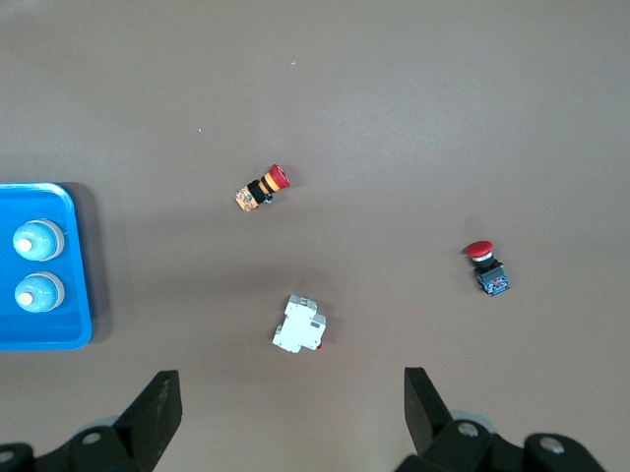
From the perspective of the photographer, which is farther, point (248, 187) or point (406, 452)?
point (406, 452)

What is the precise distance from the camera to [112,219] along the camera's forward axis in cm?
59.0

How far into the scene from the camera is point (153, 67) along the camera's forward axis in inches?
21.52

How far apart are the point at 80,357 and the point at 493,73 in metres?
0.79

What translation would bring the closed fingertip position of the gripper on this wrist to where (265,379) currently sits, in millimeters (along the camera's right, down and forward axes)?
(-76, 177, 471)

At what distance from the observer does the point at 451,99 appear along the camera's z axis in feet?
1.78

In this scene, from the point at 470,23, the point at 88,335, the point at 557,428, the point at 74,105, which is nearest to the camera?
the point at 470,23

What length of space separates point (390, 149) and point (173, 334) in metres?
0.45

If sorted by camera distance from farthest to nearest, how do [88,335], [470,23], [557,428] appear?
[557,428]
[88,335]
[470,23]

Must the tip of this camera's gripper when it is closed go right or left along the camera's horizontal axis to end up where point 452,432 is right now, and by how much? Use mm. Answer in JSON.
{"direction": "right", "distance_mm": 48}

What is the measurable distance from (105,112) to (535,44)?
62.4 cm

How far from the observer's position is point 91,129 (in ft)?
1.85

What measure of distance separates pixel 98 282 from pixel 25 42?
0.37 meters

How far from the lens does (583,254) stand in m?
0.58

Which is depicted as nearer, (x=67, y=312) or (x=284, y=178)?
(x=284, y=178)

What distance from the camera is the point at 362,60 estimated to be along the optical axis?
538 mm

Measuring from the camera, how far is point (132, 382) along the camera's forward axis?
25.27 inches

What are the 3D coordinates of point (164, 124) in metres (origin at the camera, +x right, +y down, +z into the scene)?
(-0.226, -0.168, 0.561)

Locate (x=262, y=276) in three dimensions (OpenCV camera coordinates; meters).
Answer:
(-0.086, 0.062, 0.601)

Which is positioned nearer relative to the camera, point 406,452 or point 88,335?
point 88,335

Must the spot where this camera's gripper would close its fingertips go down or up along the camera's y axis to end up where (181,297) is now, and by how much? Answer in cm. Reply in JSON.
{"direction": "down", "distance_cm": 3.7}

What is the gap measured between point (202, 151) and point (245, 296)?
23.3 cm

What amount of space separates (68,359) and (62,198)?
0.28 meters

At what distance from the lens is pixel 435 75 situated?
0.54 meters

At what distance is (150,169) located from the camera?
1.884ft

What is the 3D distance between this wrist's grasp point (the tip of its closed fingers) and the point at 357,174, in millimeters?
438

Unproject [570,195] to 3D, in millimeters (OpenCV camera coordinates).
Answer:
(378, -63, 564)
